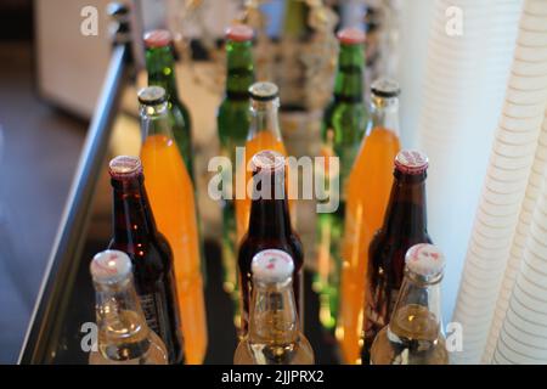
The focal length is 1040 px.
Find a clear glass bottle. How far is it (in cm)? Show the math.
Position in the image: (175, 215)
Edge pixels: (148, 86), (202, 361)
Apparent span = sqrt((202 - 148)^2 + (361 - 86)^2) = 280 px
True span: about 23.0 cm
Distance = focal length * true span / apparent span = 1040 * 23.0 / 280 = 85.4 cm
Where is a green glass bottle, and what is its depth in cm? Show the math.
Position in the image: (233, 139)
Edge pixels: (236, 326), (238, 24)
Apparent span = sqrt((238 - 236)^2 + (326 - 24)^2) = 302 px
True span: about 27.0 cm
Distance = focal length * true span / apparent span = 1040 * 27.0 / 302 = 93.0 cm
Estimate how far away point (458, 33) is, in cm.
78.7
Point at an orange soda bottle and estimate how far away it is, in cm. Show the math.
Position in the image: (367, 210)
Edge pixels: (343, 359), (387, 79)
Apparent span = sqrt((387 - 343)^2 + (359 - 79)^2) = 283 px
True span: about 23.6 cm
Distance = focal length * true span / apparent span = 1040 * 23.6 / 283 = 86.7 cm
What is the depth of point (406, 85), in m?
0.98
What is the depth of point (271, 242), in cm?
77.9
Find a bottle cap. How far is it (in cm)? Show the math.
Position in the image: (272, 266)
Edge pixels: (251, 266), (293, 265)
Apparent span = sqrt((293 - 251)^2 + (266 - 265)^2) = 42 px
True span: about 2.8 cm
Distance = focal length * true span / apparent span = 1040 * 2.8 / 42 = 69.3 cm
